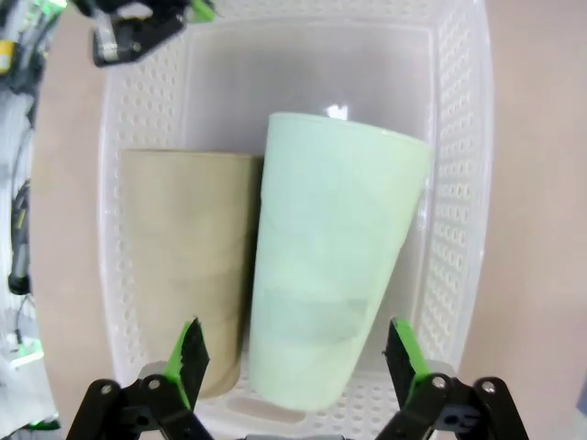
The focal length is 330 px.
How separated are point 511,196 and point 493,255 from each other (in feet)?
0.144

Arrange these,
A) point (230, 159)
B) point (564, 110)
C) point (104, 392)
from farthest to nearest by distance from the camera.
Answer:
point (564, 110)
point (230, 159)
point (104, 392)

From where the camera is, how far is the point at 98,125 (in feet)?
0.874

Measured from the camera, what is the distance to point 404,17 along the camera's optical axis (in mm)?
204

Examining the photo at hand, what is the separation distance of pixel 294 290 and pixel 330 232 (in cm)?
3.5

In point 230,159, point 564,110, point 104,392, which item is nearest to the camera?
point 104,392

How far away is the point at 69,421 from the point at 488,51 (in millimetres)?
558

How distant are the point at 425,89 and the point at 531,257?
14.4 cm

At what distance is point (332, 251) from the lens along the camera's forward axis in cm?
15.0

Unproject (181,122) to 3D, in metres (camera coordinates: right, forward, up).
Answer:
(-0.092, 0.245, 0.088)

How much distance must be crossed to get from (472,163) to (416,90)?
3.79 inches

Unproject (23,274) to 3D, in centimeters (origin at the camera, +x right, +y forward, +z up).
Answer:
(-49.2, 45.2, -7.6)

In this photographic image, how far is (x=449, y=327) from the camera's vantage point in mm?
157

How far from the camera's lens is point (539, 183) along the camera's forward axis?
0.195 m

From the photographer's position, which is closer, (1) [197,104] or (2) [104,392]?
(2) [104,392]

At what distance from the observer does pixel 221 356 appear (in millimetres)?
190

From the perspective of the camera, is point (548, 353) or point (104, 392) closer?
point (104, 392)

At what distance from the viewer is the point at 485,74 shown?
125mm

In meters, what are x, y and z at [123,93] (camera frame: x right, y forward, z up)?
(-0.109, 0.177, 0.087)

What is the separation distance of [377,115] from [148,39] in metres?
0.155

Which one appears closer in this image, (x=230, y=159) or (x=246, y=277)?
(x=230, y=159)

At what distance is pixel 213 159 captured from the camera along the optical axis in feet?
0.500

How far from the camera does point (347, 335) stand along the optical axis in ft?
0.553
